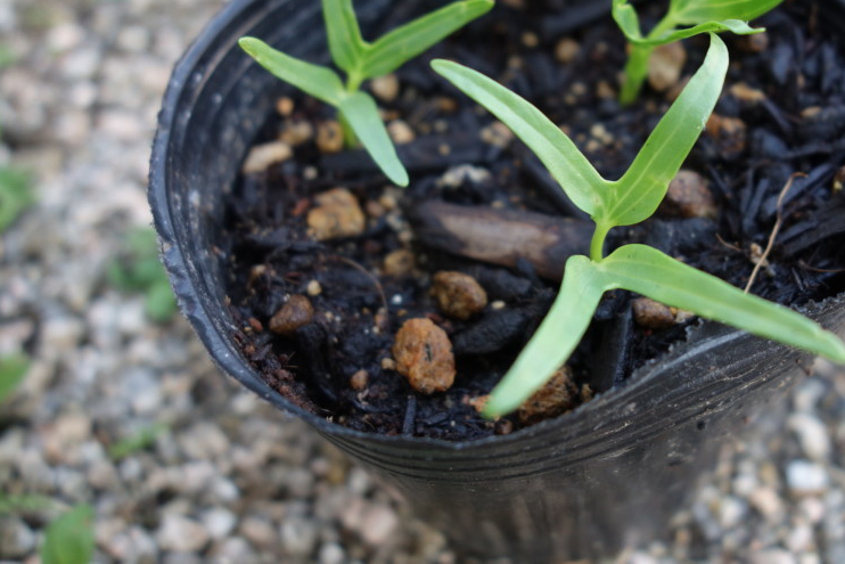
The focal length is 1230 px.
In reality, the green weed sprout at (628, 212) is 5 centimetres wide.
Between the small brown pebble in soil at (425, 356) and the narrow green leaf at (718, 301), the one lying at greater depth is the small brown pebble in soil.
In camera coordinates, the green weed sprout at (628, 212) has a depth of 13 centimetres.
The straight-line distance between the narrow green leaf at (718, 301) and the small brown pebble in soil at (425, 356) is 4 centimetres.
